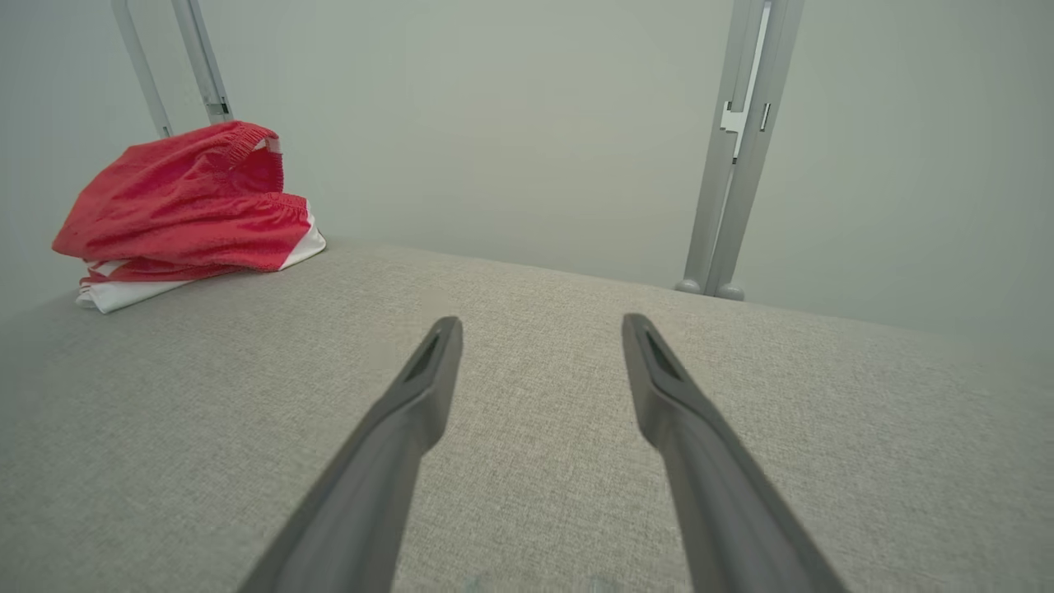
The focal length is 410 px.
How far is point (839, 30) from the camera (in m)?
0.45
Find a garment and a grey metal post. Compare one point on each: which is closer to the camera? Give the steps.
Garment: at (181, 205), depth ≈ 35.6 cm
Grey metal post: at (744, 164), depth ≈ 55.5 cm
Compare the depths: 35.6 < 55.5
Closer: garment
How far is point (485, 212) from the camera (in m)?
0.74
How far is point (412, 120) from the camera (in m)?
0.70
